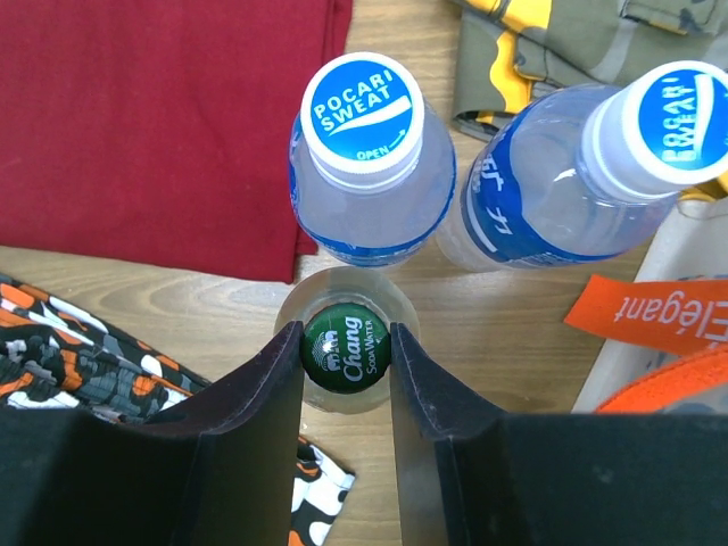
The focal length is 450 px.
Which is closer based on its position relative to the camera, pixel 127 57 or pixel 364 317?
pixel 364 317

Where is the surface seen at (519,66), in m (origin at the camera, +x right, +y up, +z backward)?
(0.099, 0.138, -0.288)

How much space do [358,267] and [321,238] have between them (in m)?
0.034

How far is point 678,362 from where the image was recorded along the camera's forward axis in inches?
6.23

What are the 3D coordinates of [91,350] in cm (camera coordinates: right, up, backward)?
(-19.4, -5.1, -31.1)

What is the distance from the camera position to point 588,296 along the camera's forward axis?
302 mm

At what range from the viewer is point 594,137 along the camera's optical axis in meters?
0.117

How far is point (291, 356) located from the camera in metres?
0.118

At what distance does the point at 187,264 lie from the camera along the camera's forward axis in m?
0.301

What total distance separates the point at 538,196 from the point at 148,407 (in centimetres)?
28.6

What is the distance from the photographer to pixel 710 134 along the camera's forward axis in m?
0.103

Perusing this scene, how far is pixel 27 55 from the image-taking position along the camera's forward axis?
0.980 ft

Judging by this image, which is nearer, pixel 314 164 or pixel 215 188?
pixel 314 164

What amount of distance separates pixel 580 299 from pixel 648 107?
22.5 centimetres

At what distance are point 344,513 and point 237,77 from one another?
11.80 inches

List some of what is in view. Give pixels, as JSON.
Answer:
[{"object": "clear chang bottle", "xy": [346, 355]}]

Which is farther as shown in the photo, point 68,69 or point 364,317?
point 68,69

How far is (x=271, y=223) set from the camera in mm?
295
